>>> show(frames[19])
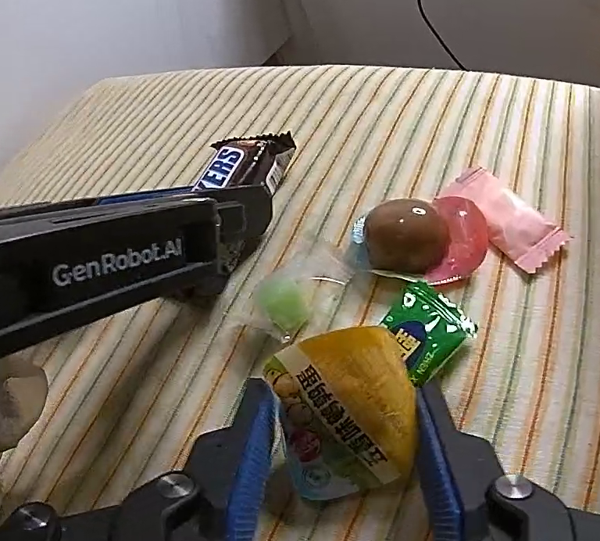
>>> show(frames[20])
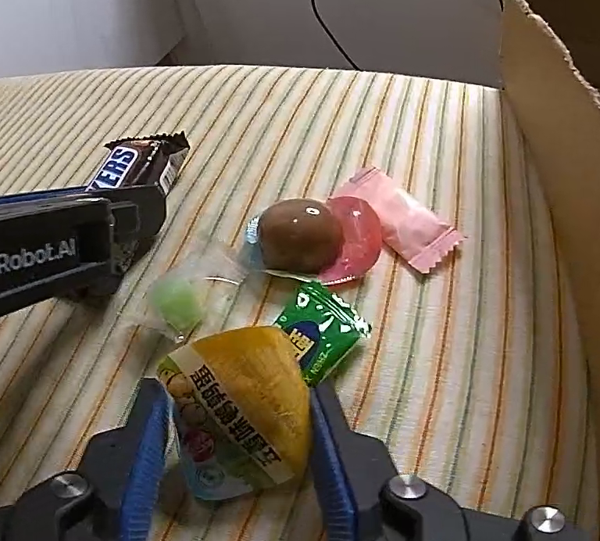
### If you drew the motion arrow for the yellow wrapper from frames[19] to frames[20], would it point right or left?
left

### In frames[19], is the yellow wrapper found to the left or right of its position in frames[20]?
right

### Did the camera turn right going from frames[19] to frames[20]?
yes

